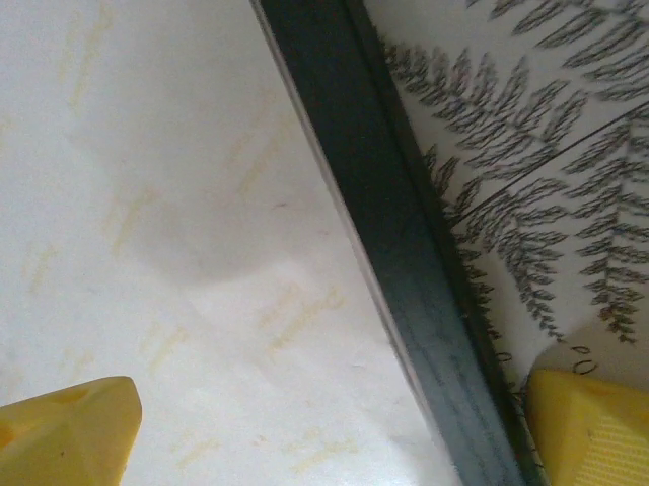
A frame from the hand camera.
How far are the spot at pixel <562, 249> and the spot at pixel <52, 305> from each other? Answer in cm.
Best guess: 18.1 cm.

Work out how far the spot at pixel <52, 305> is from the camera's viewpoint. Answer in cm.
Depth: 16.1 cm.

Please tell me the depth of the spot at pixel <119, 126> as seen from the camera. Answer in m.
It's 0.115 m away.

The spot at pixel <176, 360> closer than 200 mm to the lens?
Yes.

